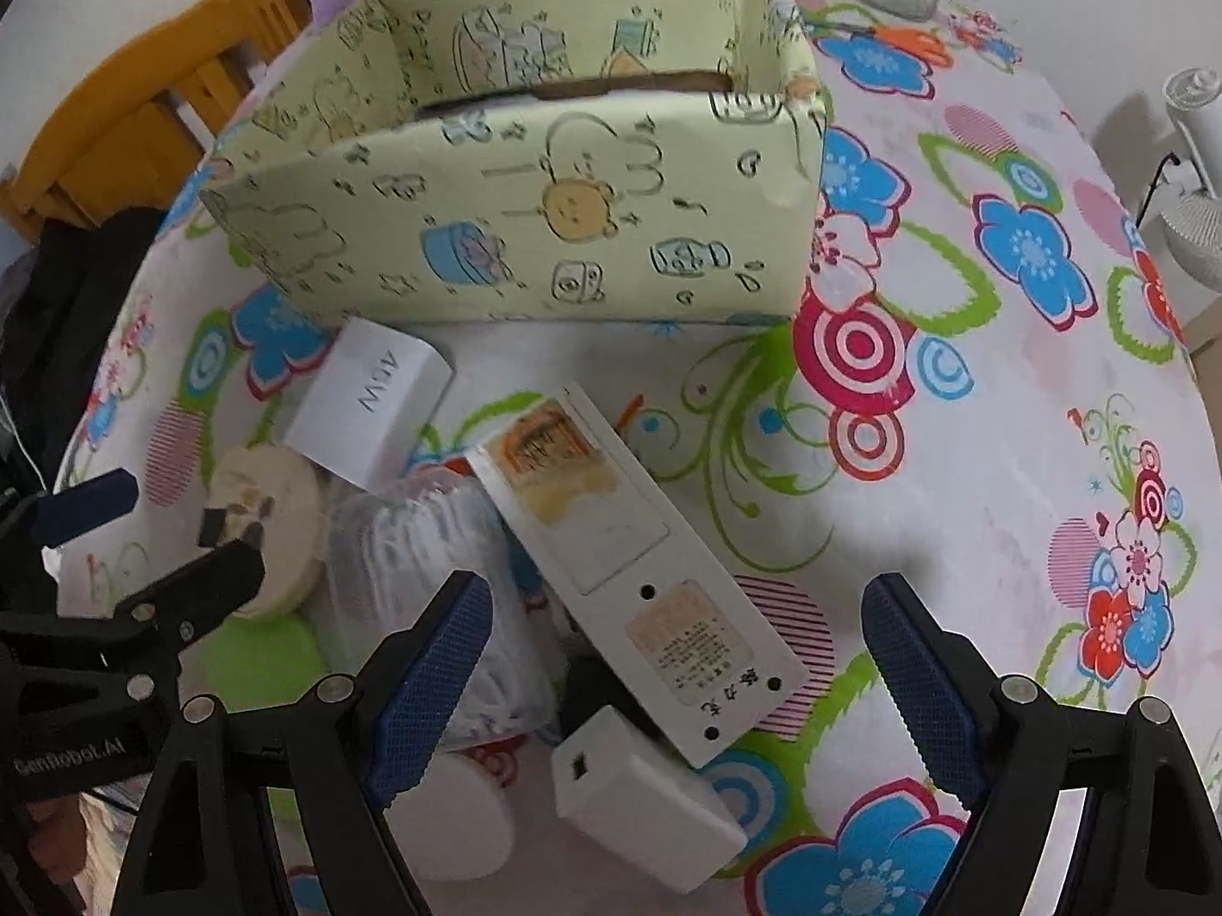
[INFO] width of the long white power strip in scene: 4.3 centimeters
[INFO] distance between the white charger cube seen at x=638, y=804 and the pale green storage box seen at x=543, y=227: 15.4 centimeters
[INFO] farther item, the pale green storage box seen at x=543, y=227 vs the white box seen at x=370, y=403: the white box
